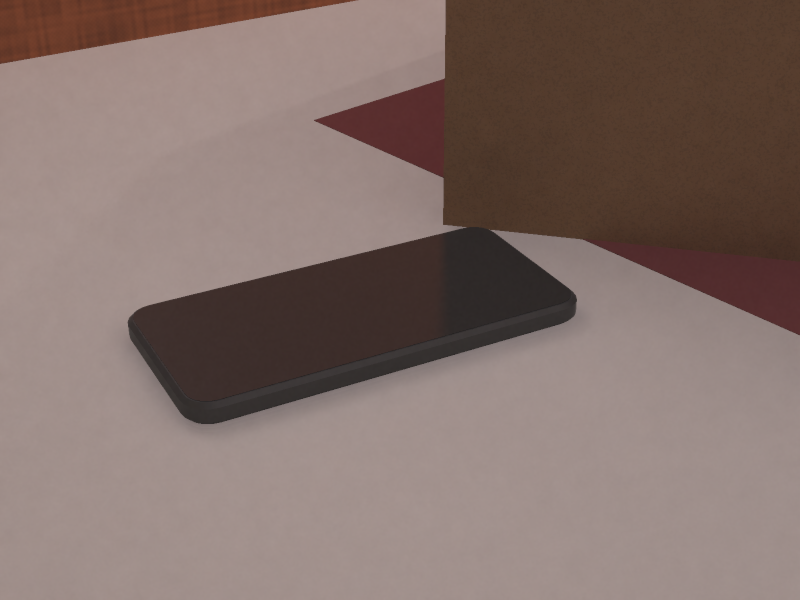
**Question:** How far from the camera would you say point (326,277) is?
**Answer:** ~46.5 centimetres

**Question:** From the camera, how far is the phone at (343,322)?
**Answer:** ~43.7 centimetres

**Question:** Which lies at the greater depth: point (549,509) or point (766,239)?
**Answer:** point (766,239)

**Question:** Which is the far one, point (269,227) or point (458,500)?
**Answer:** point (269,227)

**Question:** How far away from the viewer does point (296,529) sit?
**Answer:** ~35.6 centimetres

**Question:** From where this photo was taken, how far away is point (598,67)?
**Answer:** ~47.3 centimetres

**Question:** Based on this photo, what's the distance between the phone at (343,322) and point (458,500)?
**Answer:** ~9.3 centimetres

